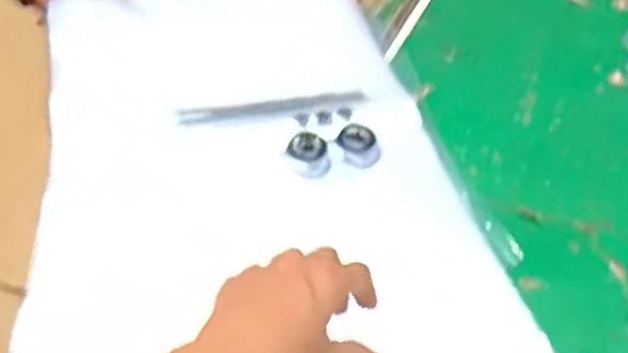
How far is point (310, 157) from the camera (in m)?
0.738
